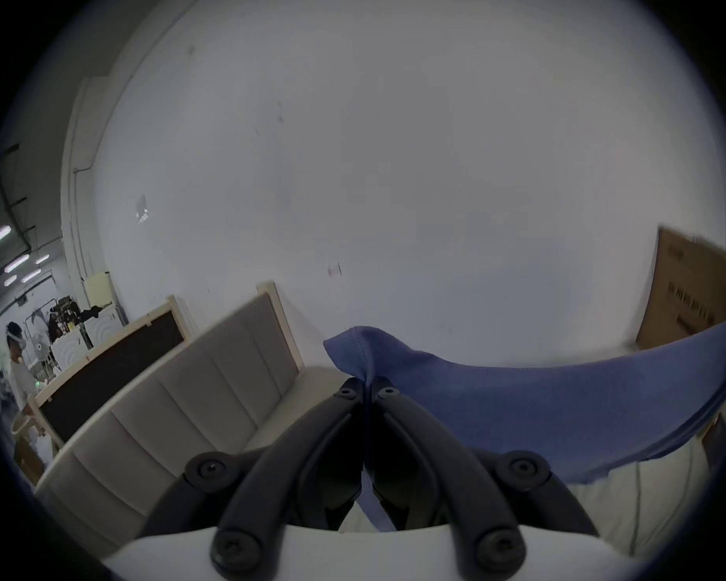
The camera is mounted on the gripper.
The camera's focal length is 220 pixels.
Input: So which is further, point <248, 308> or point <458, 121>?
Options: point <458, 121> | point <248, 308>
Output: point <248, 308>
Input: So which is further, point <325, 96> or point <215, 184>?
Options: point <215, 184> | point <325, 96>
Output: point <215, 184>
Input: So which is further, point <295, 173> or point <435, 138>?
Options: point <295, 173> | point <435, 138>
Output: point <295, 173>
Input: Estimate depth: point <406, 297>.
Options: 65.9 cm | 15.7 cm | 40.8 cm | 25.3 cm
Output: 65.9 cm
